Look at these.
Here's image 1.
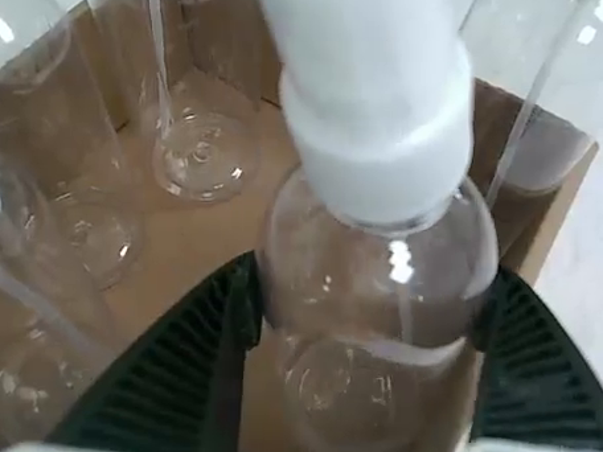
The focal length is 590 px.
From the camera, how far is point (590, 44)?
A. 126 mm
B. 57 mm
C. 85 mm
A

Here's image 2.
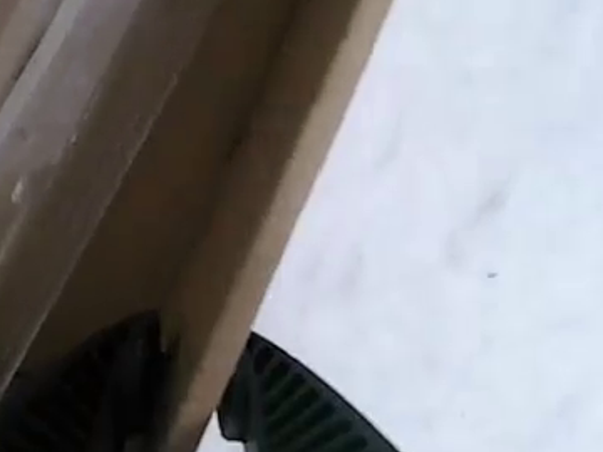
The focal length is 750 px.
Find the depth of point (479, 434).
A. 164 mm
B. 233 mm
A

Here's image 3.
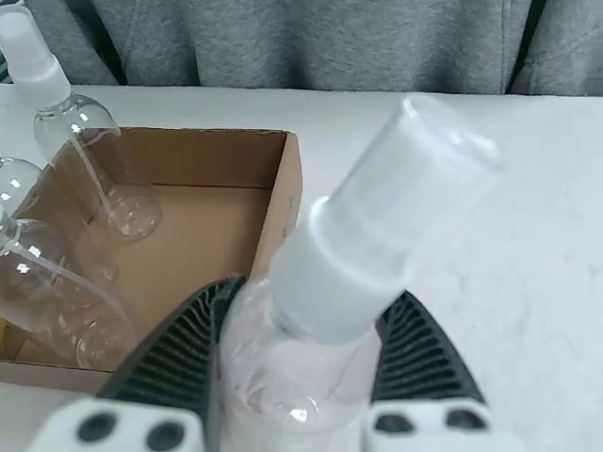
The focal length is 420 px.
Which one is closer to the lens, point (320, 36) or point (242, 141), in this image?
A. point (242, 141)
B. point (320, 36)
A

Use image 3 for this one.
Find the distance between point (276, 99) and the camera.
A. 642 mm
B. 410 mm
B

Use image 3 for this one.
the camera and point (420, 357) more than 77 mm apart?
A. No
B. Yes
B

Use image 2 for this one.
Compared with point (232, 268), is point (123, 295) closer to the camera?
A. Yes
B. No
B

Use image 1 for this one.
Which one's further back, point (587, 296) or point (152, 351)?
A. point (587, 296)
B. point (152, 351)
A

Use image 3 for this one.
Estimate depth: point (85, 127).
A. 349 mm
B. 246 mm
B

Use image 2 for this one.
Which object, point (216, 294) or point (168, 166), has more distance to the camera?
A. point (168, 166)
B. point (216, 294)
A

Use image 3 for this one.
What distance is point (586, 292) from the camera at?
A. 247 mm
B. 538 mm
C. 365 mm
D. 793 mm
A

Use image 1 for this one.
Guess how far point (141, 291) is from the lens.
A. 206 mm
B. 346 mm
A

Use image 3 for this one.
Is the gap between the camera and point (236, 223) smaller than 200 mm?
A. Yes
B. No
B

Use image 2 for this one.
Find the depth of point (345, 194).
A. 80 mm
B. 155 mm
B

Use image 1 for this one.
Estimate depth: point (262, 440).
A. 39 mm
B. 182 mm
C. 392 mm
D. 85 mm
B

